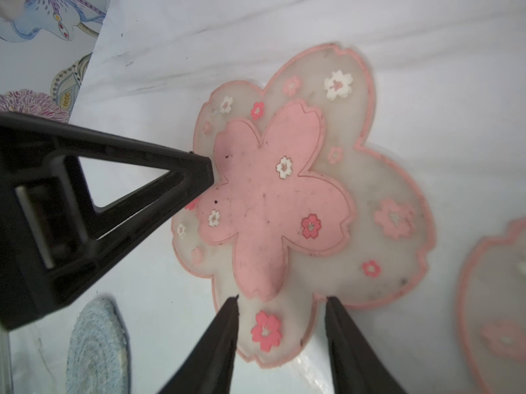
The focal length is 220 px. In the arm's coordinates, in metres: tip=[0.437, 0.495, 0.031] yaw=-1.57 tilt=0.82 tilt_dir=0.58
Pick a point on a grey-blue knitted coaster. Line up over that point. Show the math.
Grey-blue knitted coaster: at (97, 374)
Spot straight below the gripper: (294, 307)
Offset right in the image: about -0.195 m
Offset up in the image: about -0.081 m
Image right, in the arm's axes = (cos(yaw), sin(yaw)) = (cos(-1.57), sin(-1.57)) = (0.001, -1.000)
Image up, in the arm's axes = (-sin(yaw), cos(yaw)) = (1.000, 0.001)
Move = offset right * image right + offset up * image up = -0.195 * (0.001, -1.000) + (-0.081) * (1.000, 0.001) = (-0.081, 0.195) m
Goal = tip + move = (0.437, 0.495) + (-0.081, 0.195) = (0.356, 0.690) m
Length of the move = sqrt((-0.081)^2 + 0.195^2) = 0.211 m
Lined up before the move (within 0.02 m)? 0.211 >= 0.02, so no
